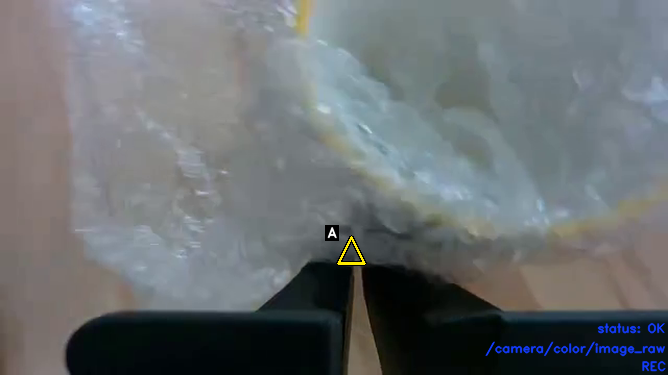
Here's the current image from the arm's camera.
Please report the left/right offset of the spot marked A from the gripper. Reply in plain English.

For the fingers to line up with the spot marked A, the hand should shift 6 mm to the left.

